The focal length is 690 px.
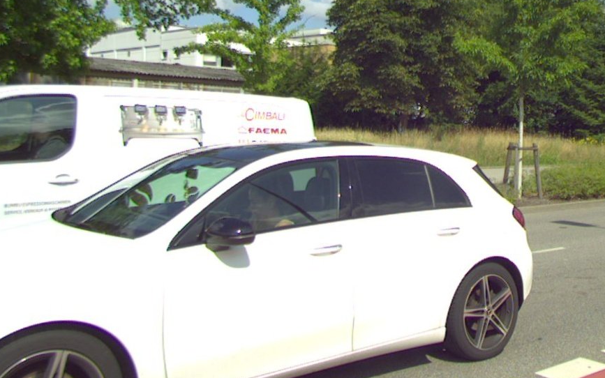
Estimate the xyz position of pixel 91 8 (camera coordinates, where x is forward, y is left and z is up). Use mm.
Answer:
(18567, 5301, 4454)

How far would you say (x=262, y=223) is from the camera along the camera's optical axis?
422cm

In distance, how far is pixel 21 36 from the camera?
2010 cm

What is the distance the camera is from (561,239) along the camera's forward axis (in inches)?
386

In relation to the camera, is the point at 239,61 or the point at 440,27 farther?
the point at 440,27

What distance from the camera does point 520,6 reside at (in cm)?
1366

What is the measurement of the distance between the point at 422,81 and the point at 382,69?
230cm

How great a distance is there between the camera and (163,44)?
2367 inches

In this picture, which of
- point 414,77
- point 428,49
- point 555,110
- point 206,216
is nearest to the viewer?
point 206,216

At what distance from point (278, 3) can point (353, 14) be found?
4017 mm

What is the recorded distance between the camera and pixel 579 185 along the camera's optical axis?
574 inches

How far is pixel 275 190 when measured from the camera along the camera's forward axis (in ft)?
14.2

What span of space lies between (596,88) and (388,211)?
106 ft

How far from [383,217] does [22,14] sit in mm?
15244

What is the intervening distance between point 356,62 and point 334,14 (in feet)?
8.74

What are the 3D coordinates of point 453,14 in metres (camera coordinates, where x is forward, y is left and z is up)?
(25.51, -5.73, 6.38)

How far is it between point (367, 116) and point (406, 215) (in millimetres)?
30057

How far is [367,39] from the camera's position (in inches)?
1145

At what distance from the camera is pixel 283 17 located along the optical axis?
22.6 meters

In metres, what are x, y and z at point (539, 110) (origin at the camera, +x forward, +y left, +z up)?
(35.77, -12.74, 4.03)

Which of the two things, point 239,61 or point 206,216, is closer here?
point 206,216

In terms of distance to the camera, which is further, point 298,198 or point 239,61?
point 239,61

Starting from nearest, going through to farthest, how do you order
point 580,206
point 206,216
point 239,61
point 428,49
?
1. point 206,216
2. point 580,206
3. point 239,61
4. point 428,49
